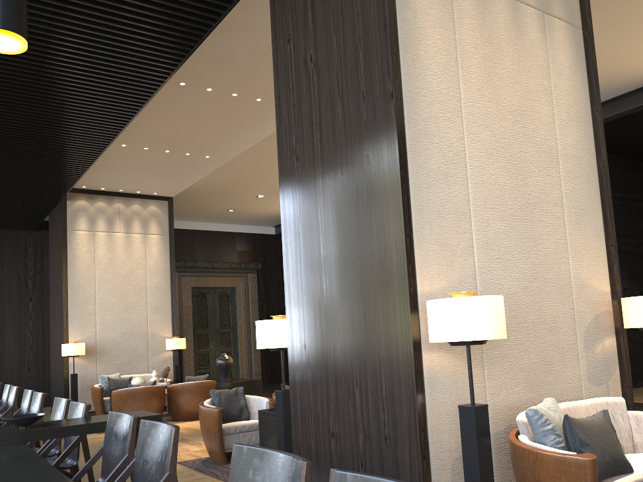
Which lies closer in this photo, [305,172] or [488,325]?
[488,325]

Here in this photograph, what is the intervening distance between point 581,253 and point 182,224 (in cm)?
1234

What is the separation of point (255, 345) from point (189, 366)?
6.36 ft

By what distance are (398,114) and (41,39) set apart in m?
3.69

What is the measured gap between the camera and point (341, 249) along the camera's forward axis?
3.59m

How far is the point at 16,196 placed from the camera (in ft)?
33.8

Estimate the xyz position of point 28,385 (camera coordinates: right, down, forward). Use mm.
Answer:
(-6364, 3149, 12499)

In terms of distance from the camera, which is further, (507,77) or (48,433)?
(507,77)

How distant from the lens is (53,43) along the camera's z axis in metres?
5.41

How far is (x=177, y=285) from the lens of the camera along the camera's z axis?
14771 mm

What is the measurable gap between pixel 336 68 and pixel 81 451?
5462 mm

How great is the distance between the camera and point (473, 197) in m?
3.54

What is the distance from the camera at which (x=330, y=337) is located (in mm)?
3635

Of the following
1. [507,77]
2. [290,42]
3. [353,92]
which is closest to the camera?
[353,92]

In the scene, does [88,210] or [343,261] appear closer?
[343,261]

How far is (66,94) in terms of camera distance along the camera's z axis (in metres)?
6.41

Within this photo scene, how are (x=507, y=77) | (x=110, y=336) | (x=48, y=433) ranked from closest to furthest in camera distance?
(x=48, y=433)
(x=507, y=77)
(x=110, y=336)

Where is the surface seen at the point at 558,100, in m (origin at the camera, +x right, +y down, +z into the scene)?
(1.67, -0.99, 4.23)

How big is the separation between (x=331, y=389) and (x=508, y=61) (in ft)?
8.01

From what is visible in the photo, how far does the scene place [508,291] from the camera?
3583 millimetres

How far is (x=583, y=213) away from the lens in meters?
4.19

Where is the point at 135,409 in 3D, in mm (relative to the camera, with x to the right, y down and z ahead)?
(-2737, 2467, 8433)

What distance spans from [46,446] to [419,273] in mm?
2893
